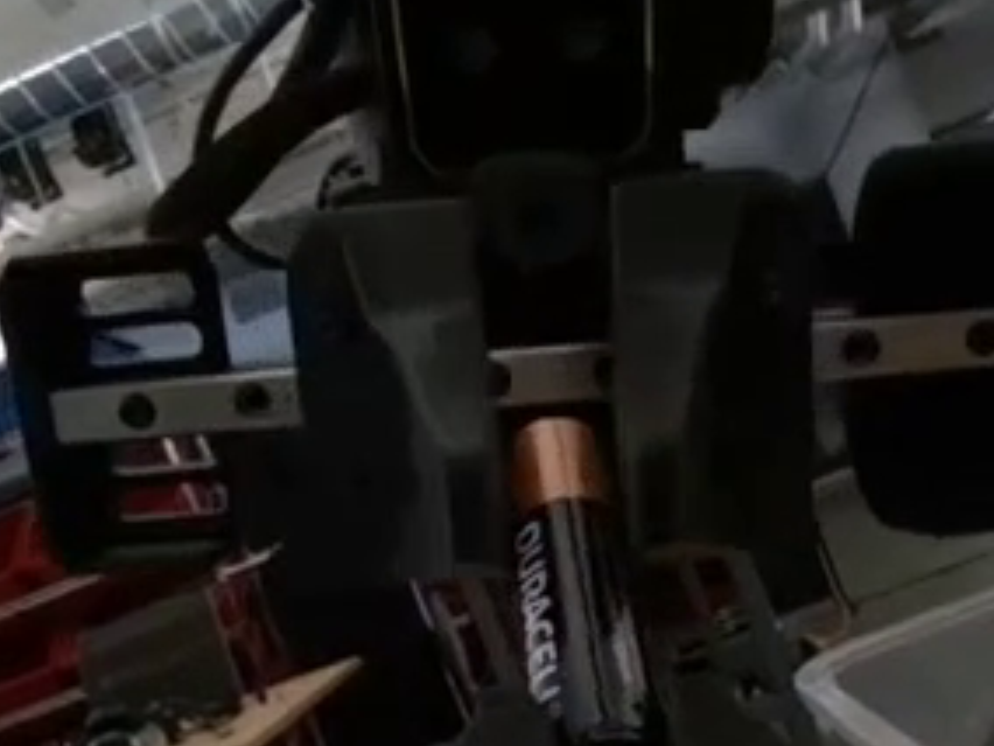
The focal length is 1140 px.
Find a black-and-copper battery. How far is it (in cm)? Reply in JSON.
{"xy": [575, 604], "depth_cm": 12.2}
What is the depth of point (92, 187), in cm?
411.8
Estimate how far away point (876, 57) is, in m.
4.28
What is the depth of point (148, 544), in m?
0.21
